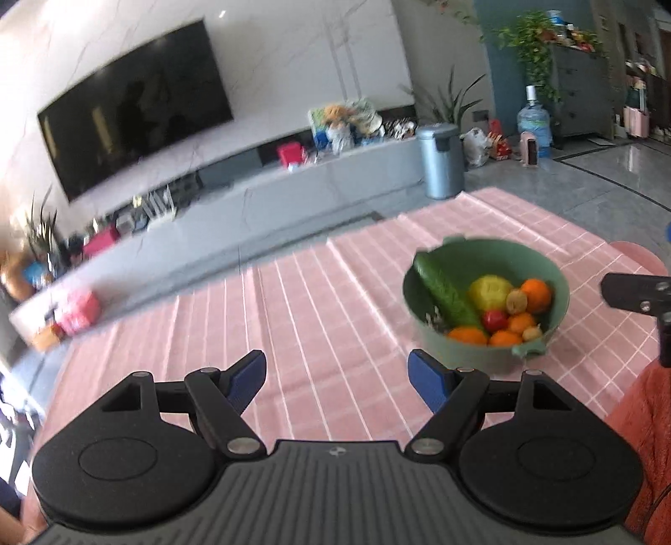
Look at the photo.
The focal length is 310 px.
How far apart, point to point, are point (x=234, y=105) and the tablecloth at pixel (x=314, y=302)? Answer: Approx. 158 cm.
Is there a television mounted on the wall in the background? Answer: Yes, there is.
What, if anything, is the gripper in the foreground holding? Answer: It is holding nothing.
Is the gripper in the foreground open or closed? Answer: It is open.
